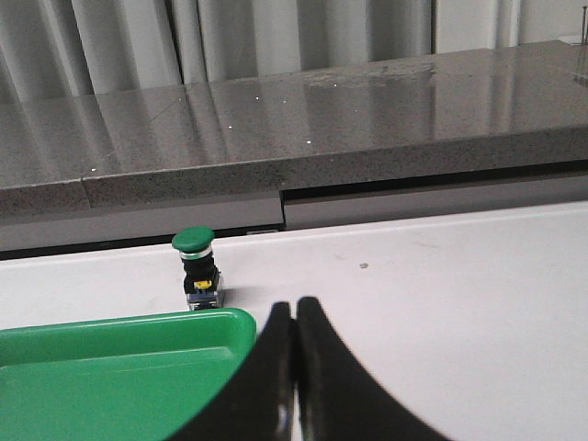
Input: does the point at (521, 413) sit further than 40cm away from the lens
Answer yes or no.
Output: No
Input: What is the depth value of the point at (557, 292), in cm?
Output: 40.4cm
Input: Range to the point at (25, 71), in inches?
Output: 41.9in
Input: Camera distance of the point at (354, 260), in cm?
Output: 48.4cm
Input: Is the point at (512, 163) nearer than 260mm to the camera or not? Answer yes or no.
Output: No
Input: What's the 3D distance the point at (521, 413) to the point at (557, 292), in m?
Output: 0.147m
